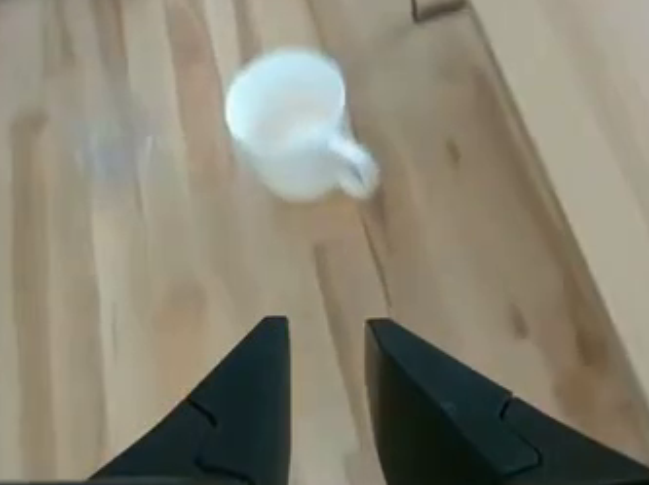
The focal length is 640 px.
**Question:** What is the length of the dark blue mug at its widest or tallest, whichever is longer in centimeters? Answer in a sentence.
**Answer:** I don't see a dark blue mug.

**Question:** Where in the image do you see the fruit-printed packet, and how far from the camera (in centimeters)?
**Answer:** I can't tell, because I don't see any fruit-printed packet.

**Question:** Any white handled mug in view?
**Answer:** yes

